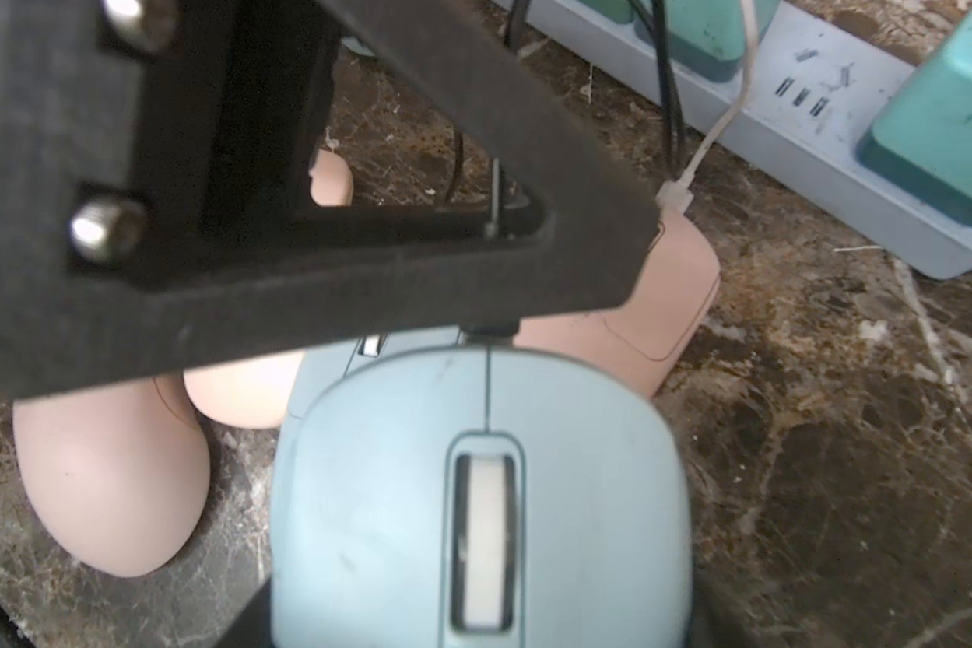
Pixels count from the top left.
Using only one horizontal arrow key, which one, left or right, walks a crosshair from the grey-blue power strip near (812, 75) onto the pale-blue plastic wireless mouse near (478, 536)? left
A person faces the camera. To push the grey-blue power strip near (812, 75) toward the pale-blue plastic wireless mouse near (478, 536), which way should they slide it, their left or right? right
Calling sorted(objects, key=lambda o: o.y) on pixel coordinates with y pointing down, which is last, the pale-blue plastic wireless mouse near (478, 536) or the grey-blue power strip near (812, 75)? the pale-blue plastic wireless mouse
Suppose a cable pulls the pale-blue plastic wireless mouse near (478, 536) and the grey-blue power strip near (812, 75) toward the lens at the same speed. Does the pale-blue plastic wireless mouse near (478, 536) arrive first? yes
